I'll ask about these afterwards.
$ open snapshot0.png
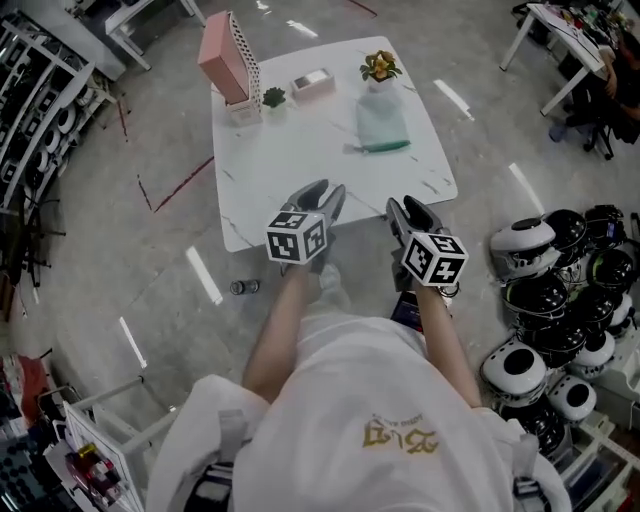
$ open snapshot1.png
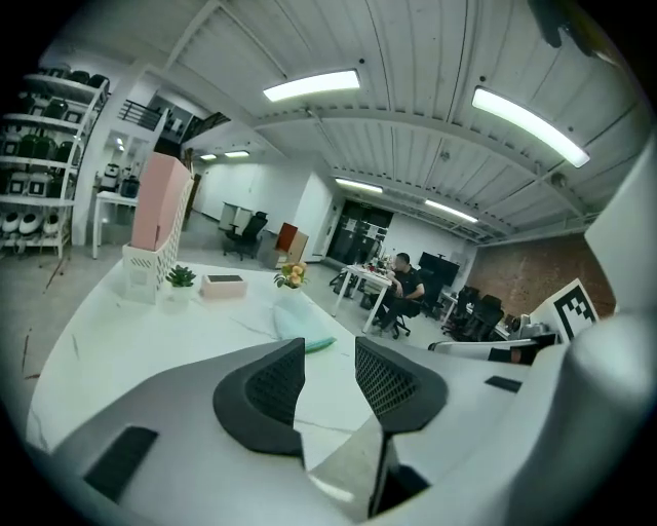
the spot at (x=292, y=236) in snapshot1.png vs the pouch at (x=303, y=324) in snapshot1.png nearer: the pouch at (x=303, y=324) in snapshot1.png
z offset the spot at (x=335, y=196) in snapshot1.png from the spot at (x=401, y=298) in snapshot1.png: 2.58 metres
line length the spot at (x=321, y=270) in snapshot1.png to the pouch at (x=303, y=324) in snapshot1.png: 4.10 metres
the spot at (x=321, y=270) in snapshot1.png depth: 4.50 metres
